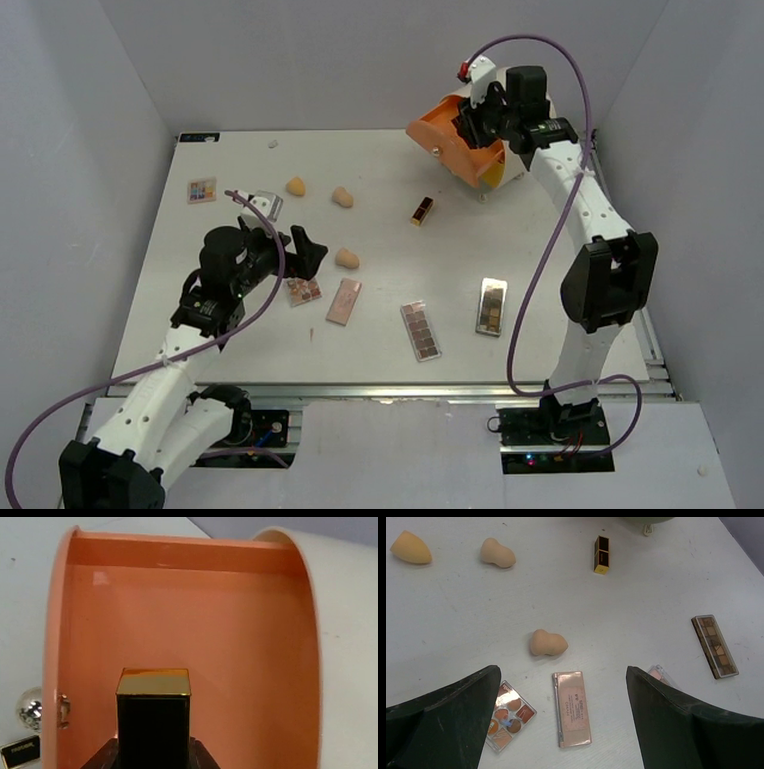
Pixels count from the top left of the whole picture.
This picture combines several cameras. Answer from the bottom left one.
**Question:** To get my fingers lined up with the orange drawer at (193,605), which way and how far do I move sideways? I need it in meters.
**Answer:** Close to 0.016m right.

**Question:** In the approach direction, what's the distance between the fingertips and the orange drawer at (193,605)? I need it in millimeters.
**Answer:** Approx. 92mm.

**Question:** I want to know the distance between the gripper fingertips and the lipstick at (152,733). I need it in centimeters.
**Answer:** It's 2.2cm.

